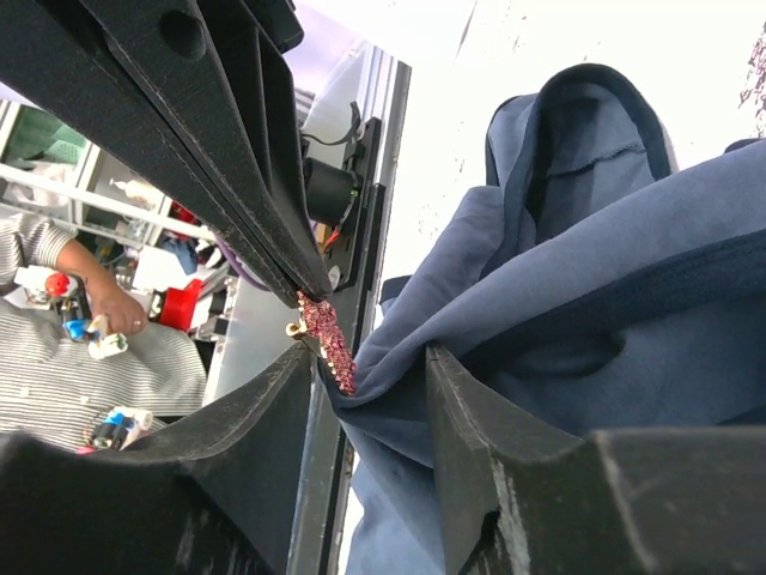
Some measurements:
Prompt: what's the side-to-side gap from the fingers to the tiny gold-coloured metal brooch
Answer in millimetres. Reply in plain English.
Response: 14 millimeters left to line up with the tiny gold-coloured metal brooch.

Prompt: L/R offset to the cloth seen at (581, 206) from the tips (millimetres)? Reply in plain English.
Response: Approximately 111 millimeters right.

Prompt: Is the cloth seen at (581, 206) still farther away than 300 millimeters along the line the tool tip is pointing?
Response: Nope

